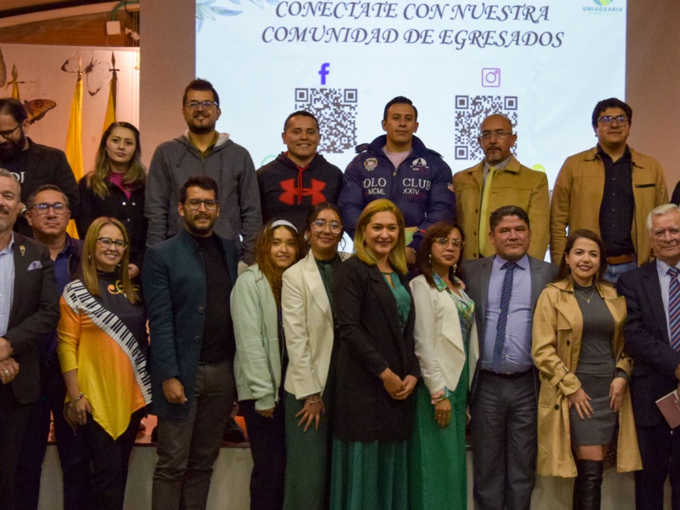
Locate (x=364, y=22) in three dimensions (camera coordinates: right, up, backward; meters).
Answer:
(0.18, 1.61, -7.32)

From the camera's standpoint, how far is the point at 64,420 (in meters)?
4.52

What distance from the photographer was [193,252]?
4.41 meters

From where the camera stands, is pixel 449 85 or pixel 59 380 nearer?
pixel 59 380

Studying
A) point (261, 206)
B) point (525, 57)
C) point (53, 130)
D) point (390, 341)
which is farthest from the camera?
point (53, 130)

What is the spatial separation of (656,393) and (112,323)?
2.29 metres

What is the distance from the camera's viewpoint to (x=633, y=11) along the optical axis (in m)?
7.46

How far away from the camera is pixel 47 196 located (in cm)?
429

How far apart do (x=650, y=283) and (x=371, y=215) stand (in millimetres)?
1229

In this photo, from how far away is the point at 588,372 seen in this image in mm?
4393

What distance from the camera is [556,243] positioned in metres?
5.16

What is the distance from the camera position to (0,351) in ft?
12.9

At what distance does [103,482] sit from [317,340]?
109 cm

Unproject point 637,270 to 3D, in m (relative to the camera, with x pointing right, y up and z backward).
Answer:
(1.29, -0.07, -4.42)

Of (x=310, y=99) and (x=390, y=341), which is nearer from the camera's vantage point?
(x=390, y=341)

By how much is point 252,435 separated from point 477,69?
3.71 meters

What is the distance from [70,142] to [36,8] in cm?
137

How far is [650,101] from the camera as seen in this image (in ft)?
24.3

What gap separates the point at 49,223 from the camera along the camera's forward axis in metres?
4.29

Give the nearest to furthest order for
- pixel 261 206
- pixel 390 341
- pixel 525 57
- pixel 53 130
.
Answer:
1. pixel 390 341
2. pixel 261 206
3. pixel 525 57
4. pixel 53 130

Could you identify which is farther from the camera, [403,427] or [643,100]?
[643,100]

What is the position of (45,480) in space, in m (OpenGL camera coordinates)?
(-1.36, -1.05, -4.89)

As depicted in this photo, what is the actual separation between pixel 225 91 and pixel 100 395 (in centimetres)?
348
